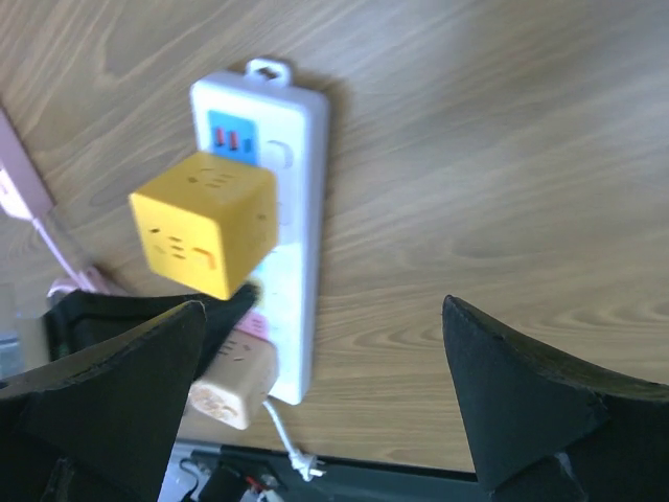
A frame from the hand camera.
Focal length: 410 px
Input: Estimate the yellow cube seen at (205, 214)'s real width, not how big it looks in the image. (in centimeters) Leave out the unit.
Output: 8.7
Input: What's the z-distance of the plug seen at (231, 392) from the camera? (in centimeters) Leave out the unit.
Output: 31.4
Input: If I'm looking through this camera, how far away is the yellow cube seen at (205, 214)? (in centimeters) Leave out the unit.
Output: 20.5
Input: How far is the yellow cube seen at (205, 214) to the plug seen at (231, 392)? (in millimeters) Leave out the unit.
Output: 166
